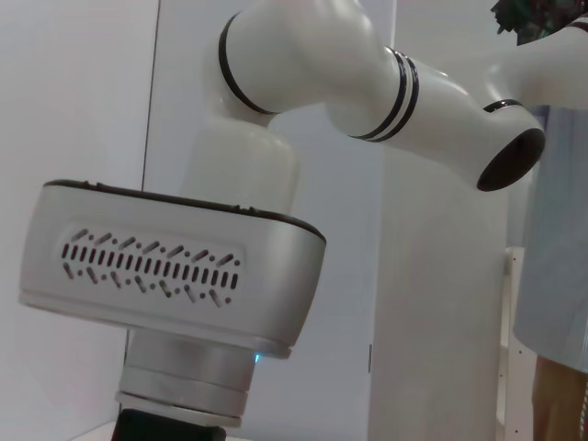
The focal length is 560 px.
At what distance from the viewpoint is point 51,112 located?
69.6 cm

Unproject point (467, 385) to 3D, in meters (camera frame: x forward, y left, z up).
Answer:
(1.846, -0.586, -0.531)

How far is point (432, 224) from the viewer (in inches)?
74.64

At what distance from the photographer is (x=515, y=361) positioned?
177.5cm

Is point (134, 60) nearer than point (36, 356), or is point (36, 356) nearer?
point (36, 356)

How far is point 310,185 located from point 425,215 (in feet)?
3.536

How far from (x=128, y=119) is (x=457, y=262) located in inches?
52.28

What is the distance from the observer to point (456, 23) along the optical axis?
75.74 inches

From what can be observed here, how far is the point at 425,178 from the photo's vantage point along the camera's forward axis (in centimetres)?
191.1

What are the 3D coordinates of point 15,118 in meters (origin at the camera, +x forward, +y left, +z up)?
(0.634, 0.306, 0.118)

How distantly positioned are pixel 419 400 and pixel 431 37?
1.222 metres

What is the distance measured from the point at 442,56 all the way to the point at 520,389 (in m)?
1.114

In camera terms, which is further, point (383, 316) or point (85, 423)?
point (383, 316)

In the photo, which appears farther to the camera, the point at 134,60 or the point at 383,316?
the point at 383,316

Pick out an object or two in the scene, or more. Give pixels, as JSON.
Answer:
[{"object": "person", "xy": [555, 303]}]

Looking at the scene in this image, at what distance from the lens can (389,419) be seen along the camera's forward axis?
1.844 m

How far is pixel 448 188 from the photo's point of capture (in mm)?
1907

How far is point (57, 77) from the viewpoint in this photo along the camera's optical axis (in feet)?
2.303
